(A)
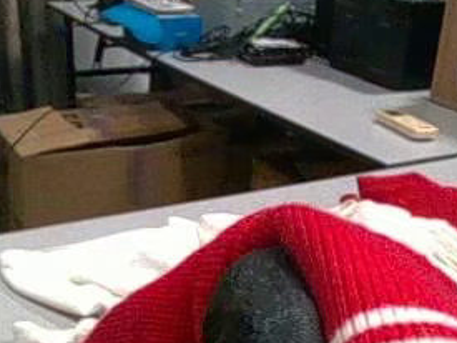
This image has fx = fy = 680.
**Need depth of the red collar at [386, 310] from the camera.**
~6.7 cm

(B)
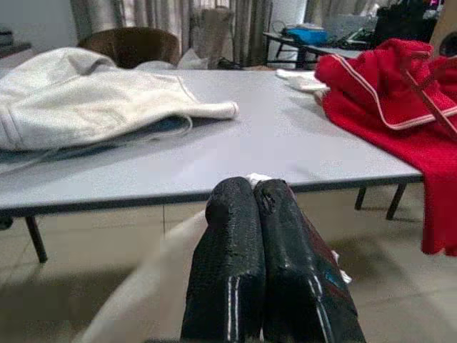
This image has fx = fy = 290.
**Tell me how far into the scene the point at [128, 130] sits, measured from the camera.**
~38.8 cm

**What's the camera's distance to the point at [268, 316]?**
~6.1 cm

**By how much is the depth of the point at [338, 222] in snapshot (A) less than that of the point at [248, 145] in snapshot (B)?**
35.5 cm

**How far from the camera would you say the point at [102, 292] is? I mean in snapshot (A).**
~57.4 cm

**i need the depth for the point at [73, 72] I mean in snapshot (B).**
~50.9 cm

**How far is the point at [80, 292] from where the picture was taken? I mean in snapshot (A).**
~57.6 cm

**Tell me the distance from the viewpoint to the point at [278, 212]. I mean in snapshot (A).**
~9.3 cm

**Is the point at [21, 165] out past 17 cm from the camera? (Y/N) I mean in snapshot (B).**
Y

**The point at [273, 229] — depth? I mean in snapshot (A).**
~9.2 cm

